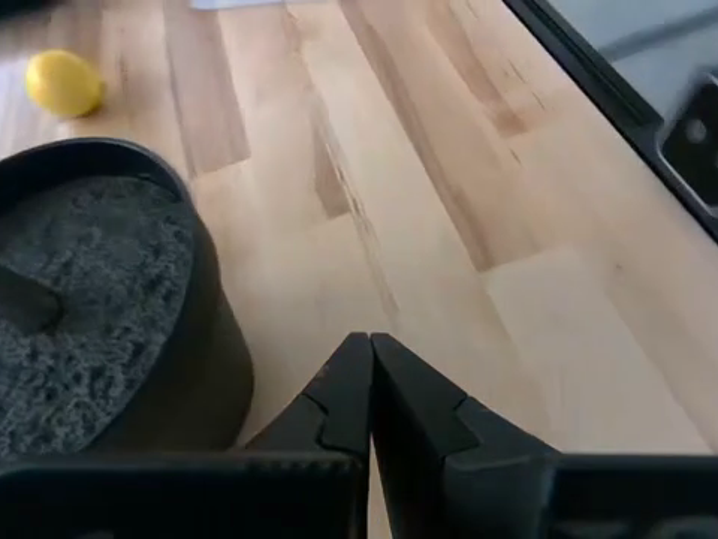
### To group a napkin with the lemon, which side of the photo, left or right, should it be placed on?
left

### Compared with panning left, does panning the camera right carry more or less chance of the lemon blocking the middle of the view?
less

### Which side edge of the image is the black pot at pixel <184, 412> close to, left or right?
left

